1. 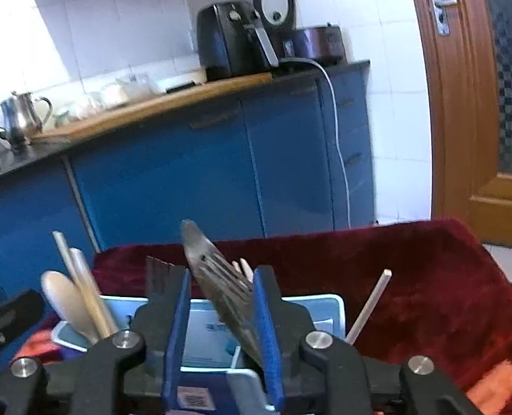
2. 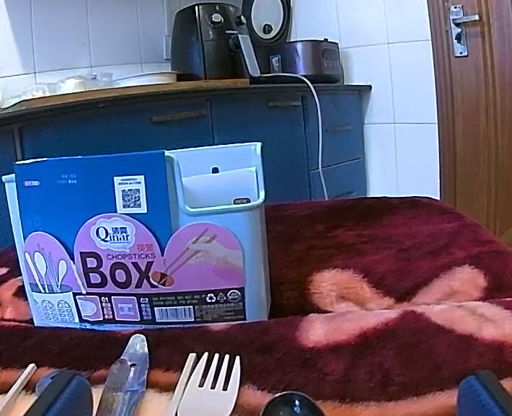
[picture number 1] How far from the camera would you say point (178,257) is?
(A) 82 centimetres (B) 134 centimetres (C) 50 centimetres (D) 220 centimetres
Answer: (C) 50 centimetres
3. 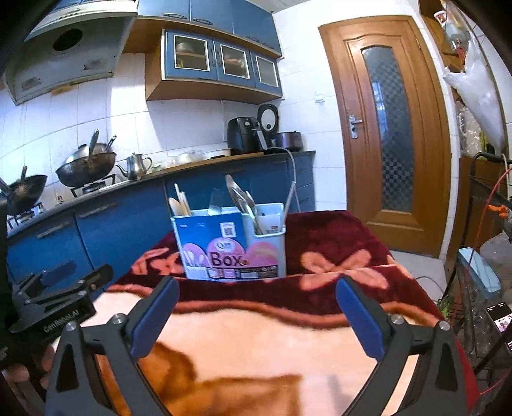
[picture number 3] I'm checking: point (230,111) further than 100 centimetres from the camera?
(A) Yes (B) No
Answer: (A) Yes
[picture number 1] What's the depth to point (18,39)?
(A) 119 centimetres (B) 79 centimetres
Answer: (B) 79 centimetres
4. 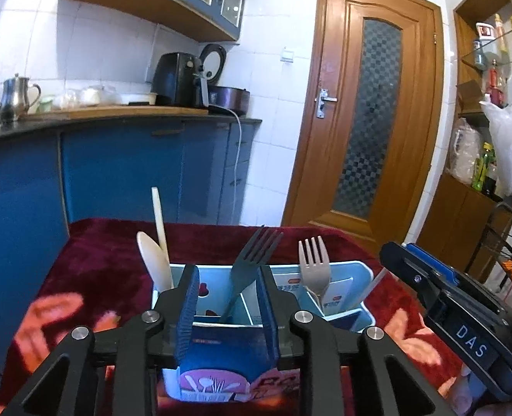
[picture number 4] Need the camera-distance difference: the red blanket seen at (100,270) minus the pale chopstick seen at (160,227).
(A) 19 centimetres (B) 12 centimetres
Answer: (B) 12 centimetres
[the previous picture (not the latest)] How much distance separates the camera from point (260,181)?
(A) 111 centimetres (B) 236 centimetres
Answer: (A) 111 centimetres
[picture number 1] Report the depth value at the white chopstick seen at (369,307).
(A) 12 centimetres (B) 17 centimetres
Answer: (B) 17 centimetres
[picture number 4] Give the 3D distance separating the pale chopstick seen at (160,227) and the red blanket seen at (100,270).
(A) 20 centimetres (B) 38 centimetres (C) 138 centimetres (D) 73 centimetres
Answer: (A) 20 centimetres
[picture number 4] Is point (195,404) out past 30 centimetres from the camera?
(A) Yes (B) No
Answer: (B) No
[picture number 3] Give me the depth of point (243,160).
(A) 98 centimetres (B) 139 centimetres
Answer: (A) 98 centimetres
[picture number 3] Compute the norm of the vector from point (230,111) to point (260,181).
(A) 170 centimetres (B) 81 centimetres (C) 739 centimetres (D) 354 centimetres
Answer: (B) 81 centimetres
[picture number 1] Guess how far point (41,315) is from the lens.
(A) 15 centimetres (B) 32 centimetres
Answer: (A) 15 centimetres
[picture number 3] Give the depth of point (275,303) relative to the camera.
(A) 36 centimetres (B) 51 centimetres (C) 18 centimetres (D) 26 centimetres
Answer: (D) 26 centimetres
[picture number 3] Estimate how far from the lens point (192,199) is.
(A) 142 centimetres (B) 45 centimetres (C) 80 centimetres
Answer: (C) 80 centimetres
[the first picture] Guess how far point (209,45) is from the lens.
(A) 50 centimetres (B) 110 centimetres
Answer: (B) 110 centimetres
